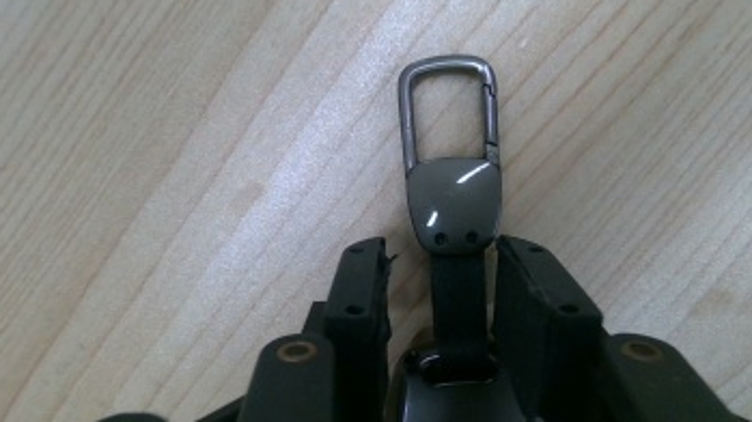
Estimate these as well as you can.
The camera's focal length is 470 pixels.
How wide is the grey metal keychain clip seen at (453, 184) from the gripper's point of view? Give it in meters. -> 0.020 meters
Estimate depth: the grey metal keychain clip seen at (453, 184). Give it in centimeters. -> 9.0 centimeters
